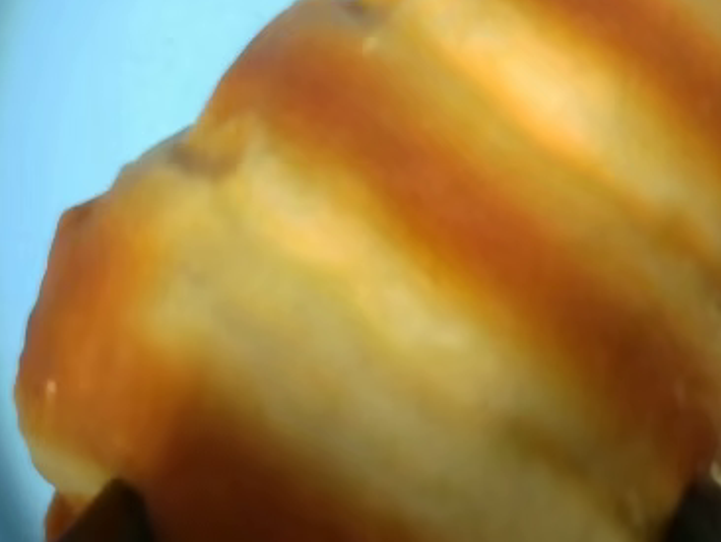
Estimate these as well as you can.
**Could you estimate how far the plate @ x=109, y=4 is from the camera, in inches? A rough figure will do. Leave out the unit.**
7

**Give me the depth of the croissant @ x=481, y=280. I need it in inches. A rough figure will do. Leave out the unit.**
4

**Distance of the plate @ x=109, y=4 relative to the croissant @ x=481, y=280, in inches? A rough figure will do. Leave out the unit.**
4

**How far does the surface at x=339, y=198 lie from the point of view of this shot, in inches? A rough figure will do. Leave out the unit.**
4

**depth from camera for the surface at x=706, y=383
I need it in inches. A rough figure will do. Leave out the unit.**
4

**How far from the camera would you say the surface at x=284, y=194 is, in inches? A rough figure will do. Leave out the unit.**
4

**From where this photo was taken, how far away is the surface at x=546, y=294, in inches? A rough figure will do. Leave out the unit.**
4

